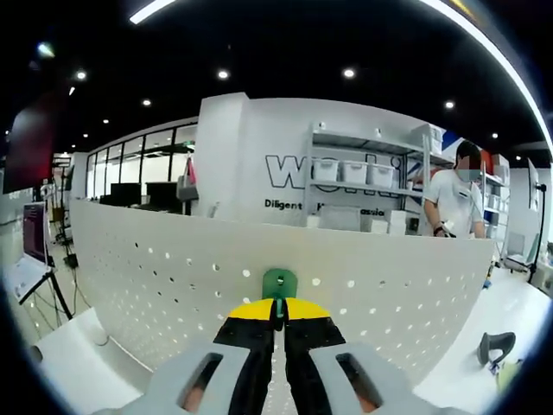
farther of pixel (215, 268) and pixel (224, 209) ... pixel (224, 209)
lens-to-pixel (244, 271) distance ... 0.13 m
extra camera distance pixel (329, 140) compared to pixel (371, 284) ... 1.92 m
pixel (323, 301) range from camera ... 0.12 m
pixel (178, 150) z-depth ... 3.19 m
